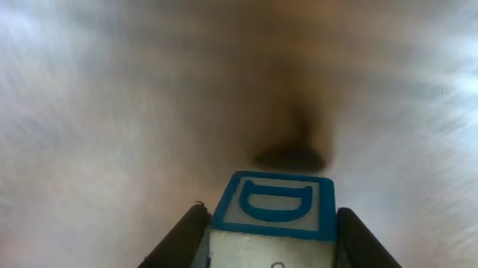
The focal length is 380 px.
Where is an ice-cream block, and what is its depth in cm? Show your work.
Location: (271, 236)
Opposite edges: (210, 233), (334, 239)
Span in the image = √((334 - 210)² + (239 - 233)²) = 124 px
True span ≈ 2.6 cm
Distance = focal length × true span / span in the image = 380 × 2.6 / 124 = 8.0 cm
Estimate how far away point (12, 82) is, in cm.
10.9
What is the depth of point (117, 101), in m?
0.107
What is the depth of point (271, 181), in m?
0.096
